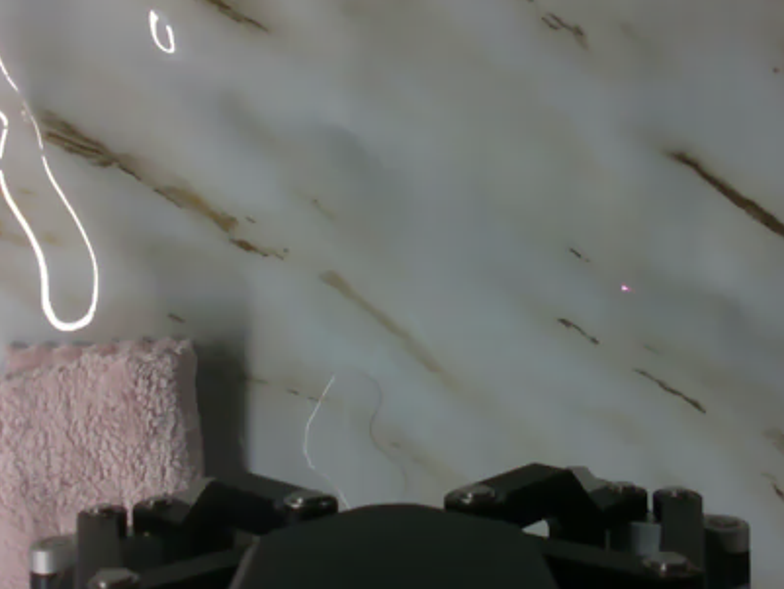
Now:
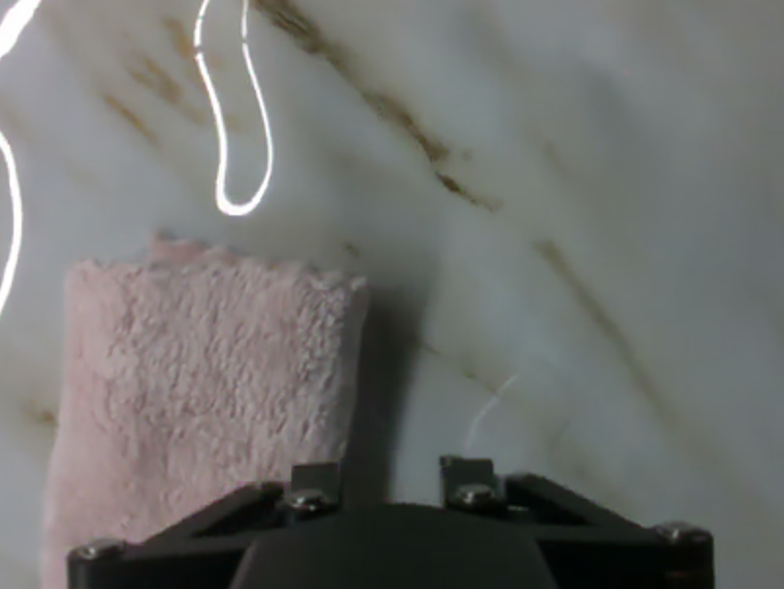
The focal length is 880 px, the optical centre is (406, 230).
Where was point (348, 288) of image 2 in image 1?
[174, 353]
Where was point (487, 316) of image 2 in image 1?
[297, 342]
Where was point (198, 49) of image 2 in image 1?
[4, 187]
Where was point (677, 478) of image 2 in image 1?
[471, 430]
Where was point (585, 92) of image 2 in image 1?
[331, 149]
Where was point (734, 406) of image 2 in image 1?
[500, 363]
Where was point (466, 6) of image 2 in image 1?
[221, 102]
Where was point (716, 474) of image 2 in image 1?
[499, 419]
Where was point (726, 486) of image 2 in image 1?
[509, 426]
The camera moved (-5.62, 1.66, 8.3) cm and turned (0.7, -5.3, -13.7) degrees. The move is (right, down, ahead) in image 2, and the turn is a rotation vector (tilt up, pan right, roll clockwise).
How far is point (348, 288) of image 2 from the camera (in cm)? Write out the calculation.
Match in image 1: (174, 353)
Lens distortion: small
With the camera's turn undone = (174, 353) rotated by (-0.7, 5.3, 13.7) degrees = (235, 313)
Parallax in x = 235 − 348 = -113 px
Pixels from centre = 235 − 406 = -171 px
Depth = (focal length × move right − pixels from centre × move ahead) ÷ parallax = (880 × (-5.62) − (-171) × 8.3) ÷ (-113) = (-4945.6 − (-1419.3)) ÷ (-113) = -3526.3 ÷ (-113) = 31.2 cm
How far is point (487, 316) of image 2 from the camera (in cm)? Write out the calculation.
Match in image 1: (297, 342)
Lens distortion: small
With the camera's turn undone = (297, 342) rotated by (-0.7, 5.3, 13.7) degrees = (354, 333)
Parallax in x = 354 − 487 = -133 px
Pixels from centre = 354 − 406 = -52 px
Depth = (focal length × move right − pixels from centre × move ahead) ÷ parallax = (880 × (-5.62) − (-52) × 8.3) ÷ (-133) = (-4945.6 − (-431.6)) ÷ (-133) = -4514 ÷ (-133) = 33.9 cm
